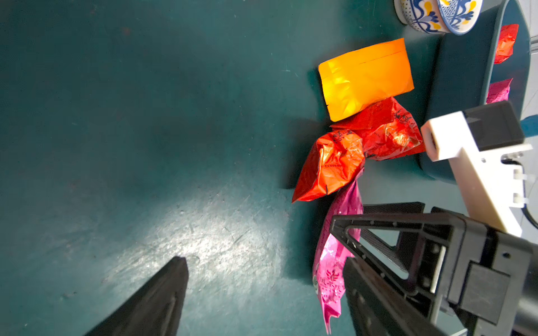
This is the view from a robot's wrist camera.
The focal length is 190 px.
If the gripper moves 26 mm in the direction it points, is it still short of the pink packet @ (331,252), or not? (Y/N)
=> Y
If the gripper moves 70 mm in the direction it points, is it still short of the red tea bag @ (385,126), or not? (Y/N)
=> Y
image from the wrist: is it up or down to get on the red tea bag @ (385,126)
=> up
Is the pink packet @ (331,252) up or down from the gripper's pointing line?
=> down
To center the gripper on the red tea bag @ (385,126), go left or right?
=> right
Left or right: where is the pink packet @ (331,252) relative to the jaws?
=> right
